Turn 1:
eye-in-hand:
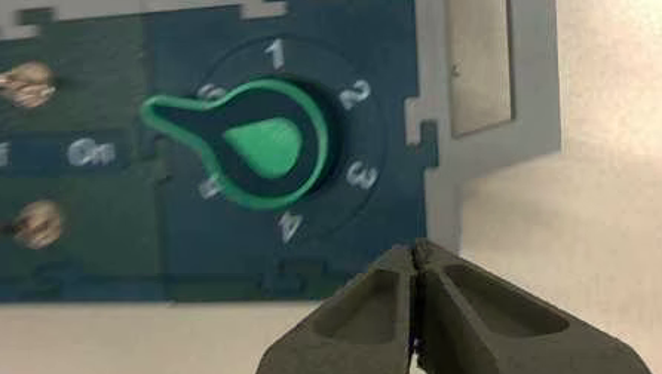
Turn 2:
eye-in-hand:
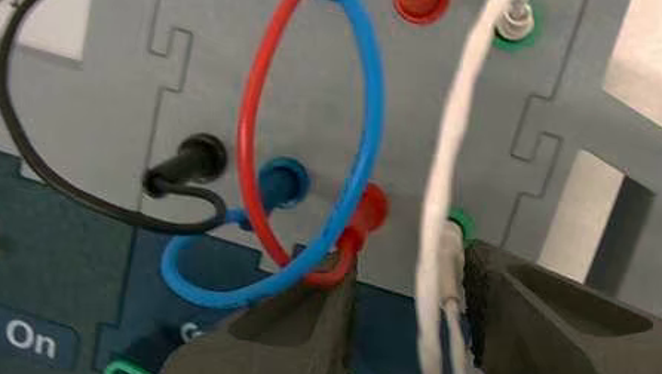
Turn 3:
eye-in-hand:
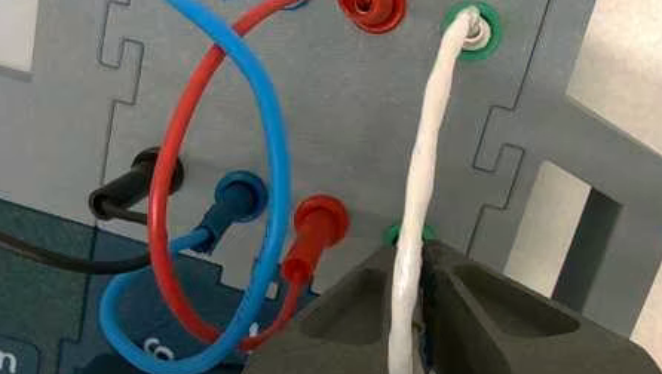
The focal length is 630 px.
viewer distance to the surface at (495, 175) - 16 cm
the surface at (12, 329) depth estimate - 20 cm
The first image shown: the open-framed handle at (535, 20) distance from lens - 21 cm
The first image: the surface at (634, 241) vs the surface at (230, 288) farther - the surface at (634, 241)
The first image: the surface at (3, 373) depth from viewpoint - 37 cm
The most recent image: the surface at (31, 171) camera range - 18 cm
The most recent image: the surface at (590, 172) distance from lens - 15 cm
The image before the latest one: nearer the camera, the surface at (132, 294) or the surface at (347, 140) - the surface at (347, 140)
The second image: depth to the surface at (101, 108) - 18 cm
